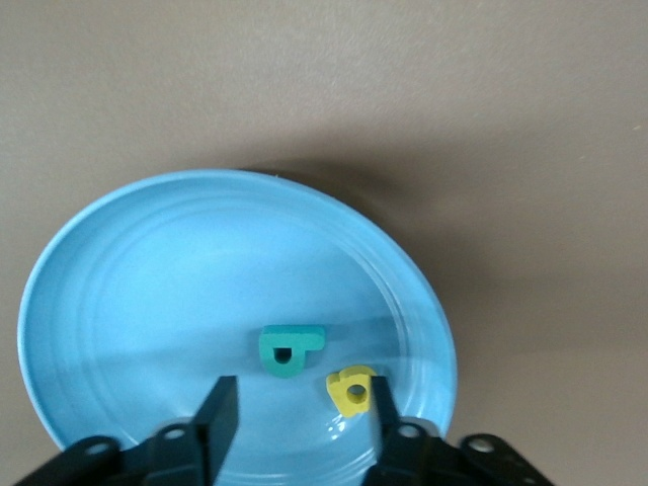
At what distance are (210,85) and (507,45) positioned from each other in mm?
118

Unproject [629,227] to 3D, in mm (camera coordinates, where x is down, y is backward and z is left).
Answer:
(-9, -169, -131)

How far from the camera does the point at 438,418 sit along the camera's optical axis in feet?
0.58

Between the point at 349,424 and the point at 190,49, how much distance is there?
0.19 meters

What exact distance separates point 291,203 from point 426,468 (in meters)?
0.10

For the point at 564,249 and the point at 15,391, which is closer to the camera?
the point at 564,249

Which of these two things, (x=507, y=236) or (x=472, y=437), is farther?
(x=507, y=236)

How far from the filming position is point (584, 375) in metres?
0.19

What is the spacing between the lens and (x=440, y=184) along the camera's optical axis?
6.57 inches

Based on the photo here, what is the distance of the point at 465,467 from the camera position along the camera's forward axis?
10.2 centimetres

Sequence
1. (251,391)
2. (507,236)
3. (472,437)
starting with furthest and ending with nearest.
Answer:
(251,391) → (507,236) → (472,437)

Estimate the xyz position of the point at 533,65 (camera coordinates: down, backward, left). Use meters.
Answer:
(-0.071, -0.151, -0.080)

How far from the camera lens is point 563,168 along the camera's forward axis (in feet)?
0.53

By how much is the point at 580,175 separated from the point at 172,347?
0.20 metres

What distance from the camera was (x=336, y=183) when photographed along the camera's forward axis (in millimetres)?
169

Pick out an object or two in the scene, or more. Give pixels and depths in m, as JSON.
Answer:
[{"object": "blue plate", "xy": [123, 295], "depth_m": 0.183}]

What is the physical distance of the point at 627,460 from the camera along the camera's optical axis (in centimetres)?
20.8

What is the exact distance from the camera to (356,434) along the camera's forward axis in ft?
0.65
